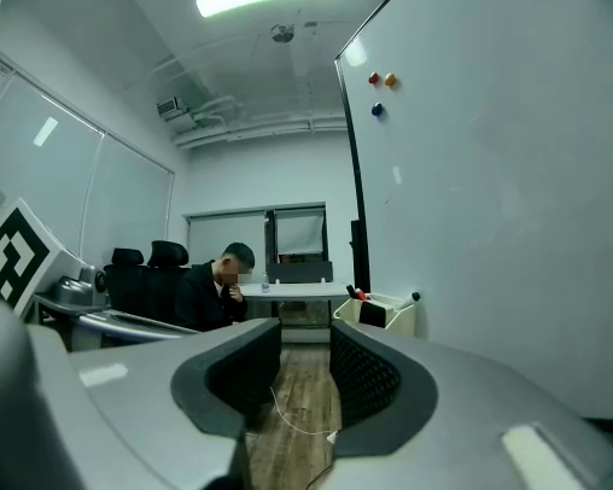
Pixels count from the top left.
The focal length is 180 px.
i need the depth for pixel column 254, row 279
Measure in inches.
It's about 97.0 in away.
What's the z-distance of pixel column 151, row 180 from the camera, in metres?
I'd estimate 1.858 m.
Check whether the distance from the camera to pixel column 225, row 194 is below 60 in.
no
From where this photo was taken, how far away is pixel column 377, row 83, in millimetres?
Maybe 318 mm.
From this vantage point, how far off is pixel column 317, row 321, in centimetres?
251.4 cm or so.
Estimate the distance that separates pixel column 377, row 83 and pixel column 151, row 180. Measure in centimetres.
Just about 270.3 cm.
